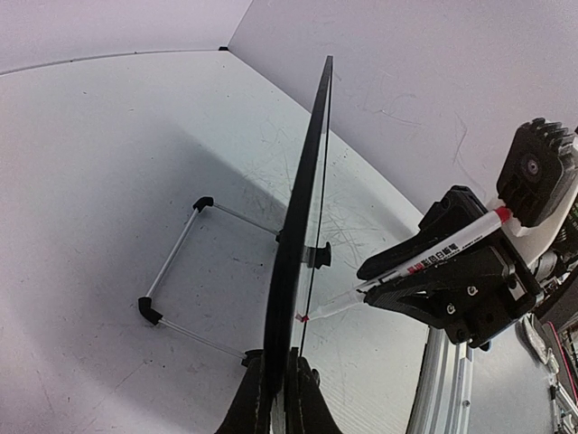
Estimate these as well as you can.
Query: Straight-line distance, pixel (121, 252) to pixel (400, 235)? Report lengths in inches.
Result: Around 18.6 in.
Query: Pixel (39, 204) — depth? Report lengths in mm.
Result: 233 mm.
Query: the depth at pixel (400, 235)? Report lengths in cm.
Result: 54.9 cm from the camera.
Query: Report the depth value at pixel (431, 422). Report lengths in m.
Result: Depth: 0.282 m.
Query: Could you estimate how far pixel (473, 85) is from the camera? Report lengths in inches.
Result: Somewhere near 20.7 in.
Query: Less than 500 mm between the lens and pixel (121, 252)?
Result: Yes
